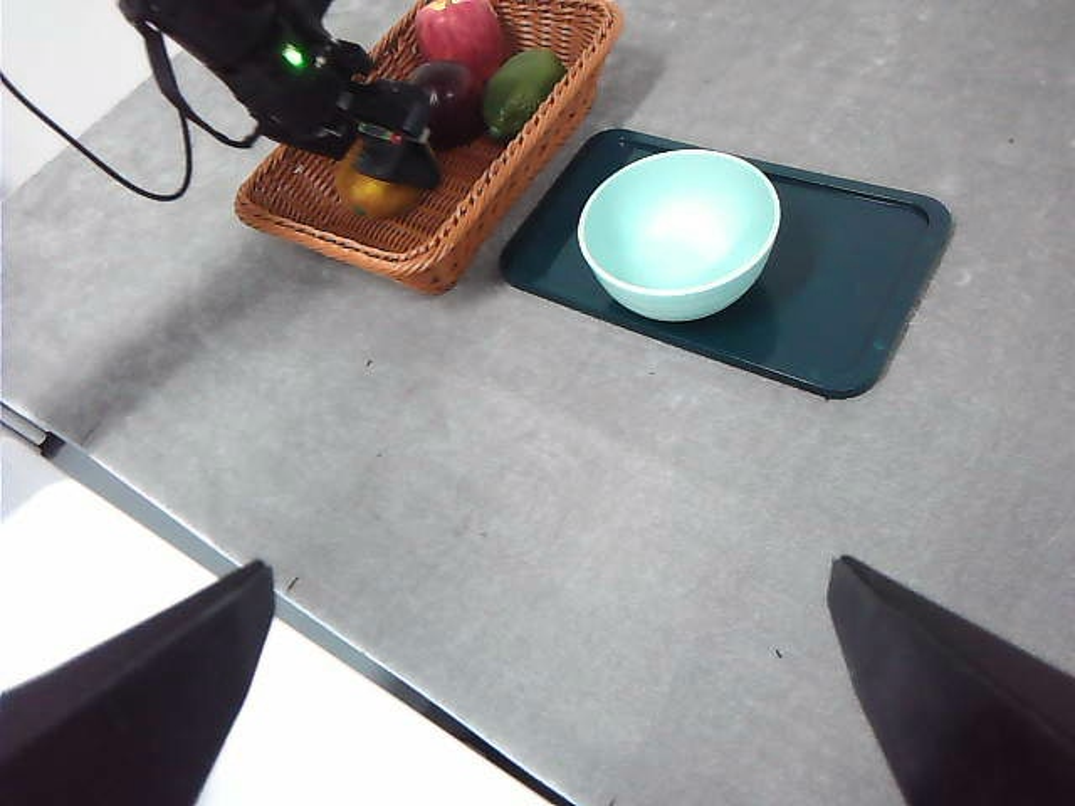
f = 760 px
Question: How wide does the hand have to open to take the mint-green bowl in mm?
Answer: About 120 mm.

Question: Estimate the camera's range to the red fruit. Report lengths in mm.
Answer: About 591 mm.

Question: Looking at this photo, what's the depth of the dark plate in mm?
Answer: About 458 mm.

